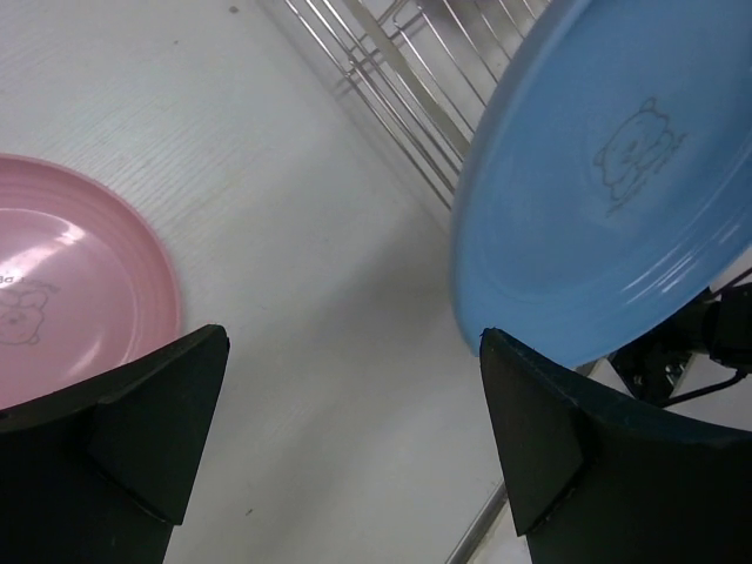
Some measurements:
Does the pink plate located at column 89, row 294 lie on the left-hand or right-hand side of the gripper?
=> For the pink plate located at column 89, row 294, it's left.
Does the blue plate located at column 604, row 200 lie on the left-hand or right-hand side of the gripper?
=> For the blue plate located at column 604, row 200, it's right.
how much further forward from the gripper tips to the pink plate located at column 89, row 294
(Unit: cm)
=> The pink plate located at column 89, row 294: 11.2 cm.
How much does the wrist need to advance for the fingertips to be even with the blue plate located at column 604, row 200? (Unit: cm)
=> Looks like 7.5 cm.
